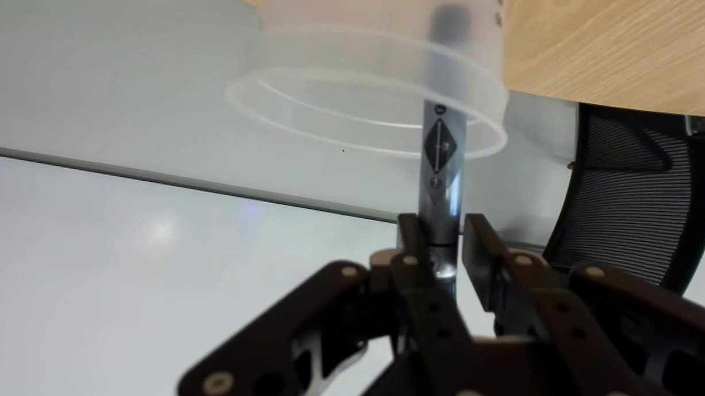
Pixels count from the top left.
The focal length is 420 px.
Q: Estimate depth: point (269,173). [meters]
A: Around 1.187m.
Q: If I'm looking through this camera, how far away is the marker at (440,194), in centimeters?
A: It's roughly 15.2cm from the lens.
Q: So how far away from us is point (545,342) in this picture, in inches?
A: Depth: 3.5in.
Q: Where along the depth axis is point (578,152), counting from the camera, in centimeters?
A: 106.7cm.
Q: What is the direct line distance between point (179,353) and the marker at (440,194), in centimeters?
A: Straight line: 121.2cm.
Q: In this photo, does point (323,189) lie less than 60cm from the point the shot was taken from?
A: No
